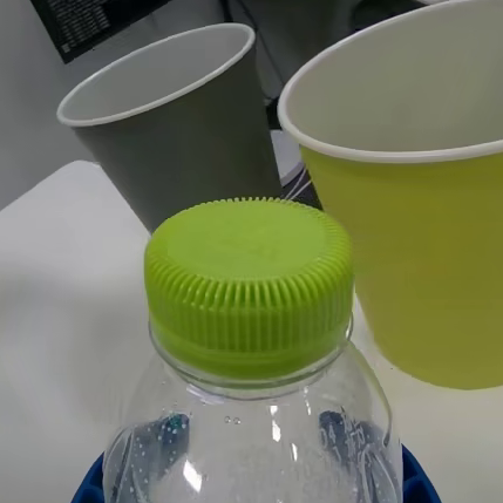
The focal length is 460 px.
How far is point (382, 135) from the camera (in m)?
0.381
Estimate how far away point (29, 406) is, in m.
0.504
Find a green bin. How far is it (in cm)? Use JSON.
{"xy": [450, 251], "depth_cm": 25.3}
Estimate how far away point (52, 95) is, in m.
1.785
